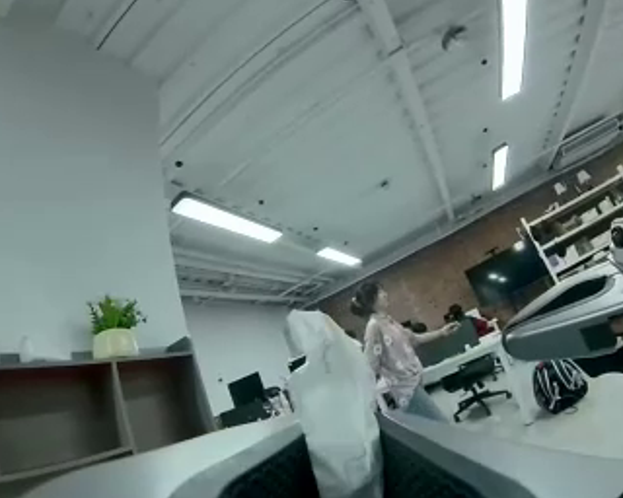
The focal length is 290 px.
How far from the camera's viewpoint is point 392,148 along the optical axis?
2.98 meters

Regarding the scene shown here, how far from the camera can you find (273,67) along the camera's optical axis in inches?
71.09

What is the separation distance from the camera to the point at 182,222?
288.5 cm

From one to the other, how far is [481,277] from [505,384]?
79.09 inches

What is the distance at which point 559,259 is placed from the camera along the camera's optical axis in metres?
3.70

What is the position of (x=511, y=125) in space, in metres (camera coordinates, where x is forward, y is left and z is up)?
(3.122, -2.497, 1.645)

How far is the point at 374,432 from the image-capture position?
8.7 centimetres

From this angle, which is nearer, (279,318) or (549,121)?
(549,121)

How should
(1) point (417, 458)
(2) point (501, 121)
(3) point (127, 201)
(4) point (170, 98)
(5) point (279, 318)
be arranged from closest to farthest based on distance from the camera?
(1) point (417, 458) < (3) point (127, 201) < (4) point (170, 98) < (2) point (501, 121) < (5) point (279, 318)

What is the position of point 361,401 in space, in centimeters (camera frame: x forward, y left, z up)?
(9.2, -1.6, -5.2)

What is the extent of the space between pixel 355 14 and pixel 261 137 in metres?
1.15

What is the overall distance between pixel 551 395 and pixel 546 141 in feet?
13.11

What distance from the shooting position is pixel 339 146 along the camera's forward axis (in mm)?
2732

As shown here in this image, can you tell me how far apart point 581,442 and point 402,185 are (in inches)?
130.69

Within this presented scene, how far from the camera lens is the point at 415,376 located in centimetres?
179.9

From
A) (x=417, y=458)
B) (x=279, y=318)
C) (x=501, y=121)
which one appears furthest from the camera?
(x=279, y=318)

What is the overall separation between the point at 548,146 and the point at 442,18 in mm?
3542

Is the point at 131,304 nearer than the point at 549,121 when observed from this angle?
Yes

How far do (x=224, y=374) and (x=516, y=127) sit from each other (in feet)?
17.45

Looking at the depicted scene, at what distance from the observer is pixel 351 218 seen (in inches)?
163.37

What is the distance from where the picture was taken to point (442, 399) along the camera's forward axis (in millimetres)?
3587

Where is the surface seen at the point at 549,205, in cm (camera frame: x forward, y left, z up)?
(412.2, -410.1, 83.8)

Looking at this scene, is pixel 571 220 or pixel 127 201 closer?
pixel 127 201
